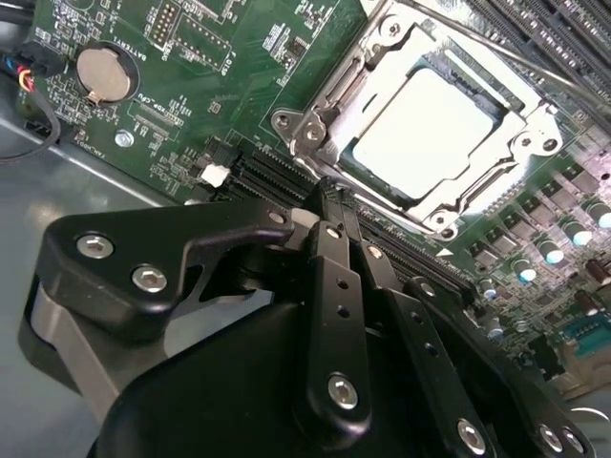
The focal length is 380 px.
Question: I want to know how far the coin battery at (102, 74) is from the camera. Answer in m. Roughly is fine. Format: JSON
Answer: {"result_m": 0.14}

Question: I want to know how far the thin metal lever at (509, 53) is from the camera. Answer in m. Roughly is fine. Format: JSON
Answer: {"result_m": 0.13}

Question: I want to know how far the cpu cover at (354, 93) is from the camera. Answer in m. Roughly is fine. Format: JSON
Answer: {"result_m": 0.14}

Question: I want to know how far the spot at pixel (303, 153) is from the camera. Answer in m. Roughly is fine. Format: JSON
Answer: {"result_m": 0.16}

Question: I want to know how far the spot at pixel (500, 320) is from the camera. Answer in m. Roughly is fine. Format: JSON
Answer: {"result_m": 0.21}

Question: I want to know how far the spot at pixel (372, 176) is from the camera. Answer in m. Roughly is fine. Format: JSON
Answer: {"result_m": 0.16}

